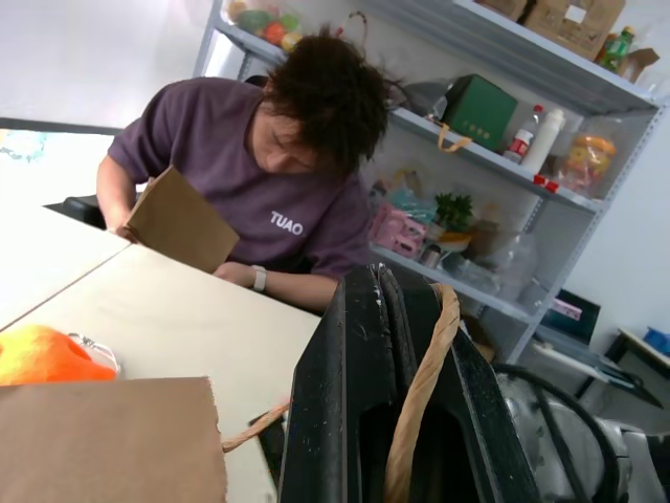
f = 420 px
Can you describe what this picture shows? A dark-haired person sits at a pale table with their head bent down, holding a brown cardboard-like item, with cluttered grey shelves behind them and a black gripper in the foreground.
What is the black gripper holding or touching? A twisted tan cord
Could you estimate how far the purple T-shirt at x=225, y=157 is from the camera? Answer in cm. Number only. 85.1
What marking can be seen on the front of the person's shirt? The shirt has the word "TUAO" printed on it in white letters.
